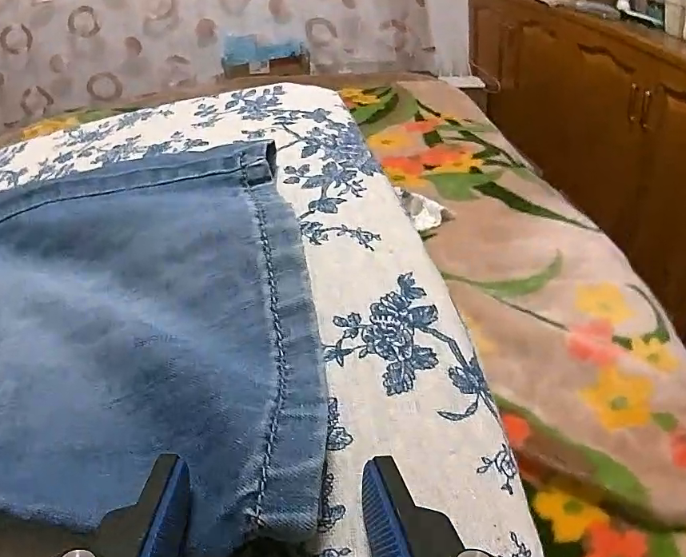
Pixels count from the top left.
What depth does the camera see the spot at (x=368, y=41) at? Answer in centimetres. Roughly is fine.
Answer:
about 189 centimetres
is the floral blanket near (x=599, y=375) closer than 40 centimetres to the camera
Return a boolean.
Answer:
false
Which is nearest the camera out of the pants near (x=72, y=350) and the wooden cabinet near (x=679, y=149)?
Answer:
the pants
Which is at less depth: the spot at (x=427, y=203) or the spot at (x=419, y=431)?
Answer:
the spot at (x=419, y=431)
